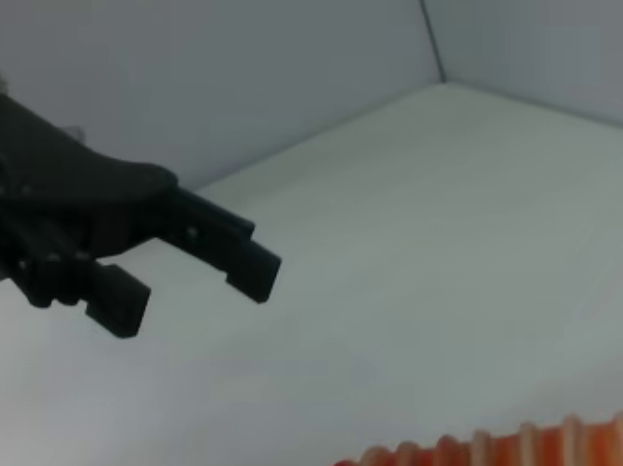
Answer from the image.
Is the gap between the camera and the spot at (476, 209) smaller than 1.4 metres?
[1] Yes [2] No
[1] Yes
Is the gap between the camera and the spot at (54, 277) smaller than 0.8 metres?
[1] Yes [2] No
[1] Yes
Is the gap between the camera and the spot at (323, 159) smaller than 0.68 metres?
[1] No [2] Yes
[1] No
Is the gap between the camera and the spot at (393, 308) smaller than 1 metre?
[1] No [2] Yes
[2] Yes
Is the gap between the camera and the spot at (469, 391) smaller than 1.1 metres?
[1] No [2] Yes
[2] Yes
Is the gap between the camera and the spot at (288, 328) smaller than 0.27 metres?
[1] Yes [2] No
[2] No
